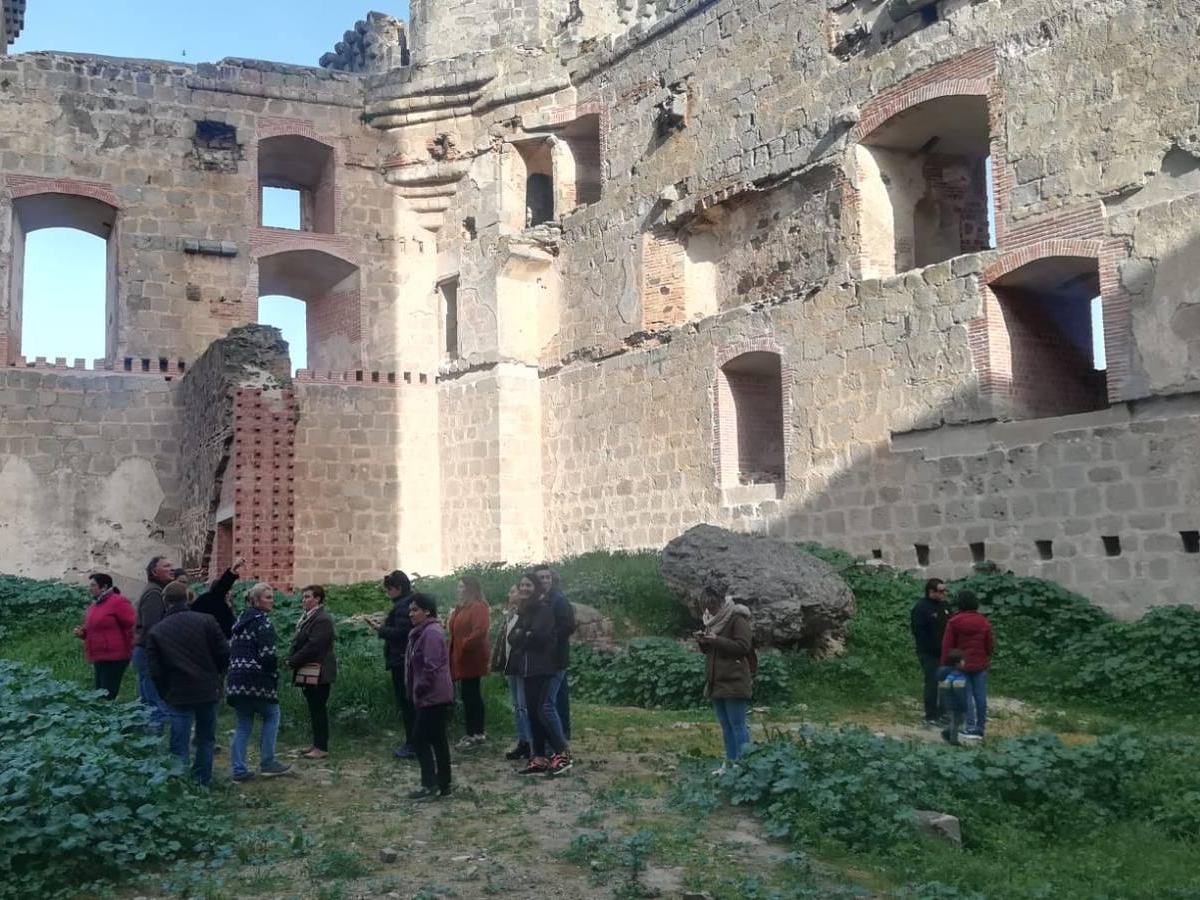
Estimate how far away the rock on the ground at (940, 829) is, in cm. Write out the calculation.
Edges: (912, 814), (962, 836)
Physical size ≈ 26.0 cm
Apparent size = sqrt((962 - 912)^2 + (836 - 814)^2) = 55 px
Focal length ≈ 1360 px
Depth = focal length * physical size / apparent size = 1360 * 26.0 / 55 = 642.9 cm
